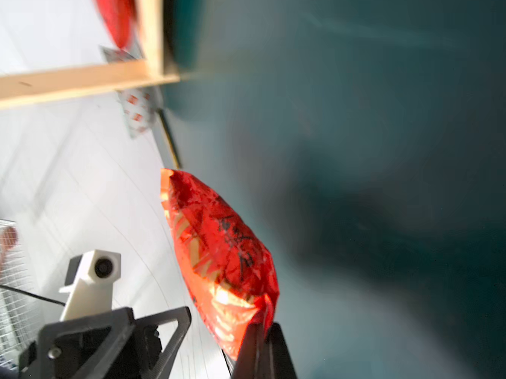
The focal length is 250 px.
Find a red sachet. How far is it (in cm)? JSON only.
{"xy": [224, 259], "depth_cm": 9.1}
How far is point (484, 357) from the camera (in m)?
0.062
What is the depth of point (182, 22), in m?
0.195
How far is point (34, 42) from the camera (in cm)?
52.0
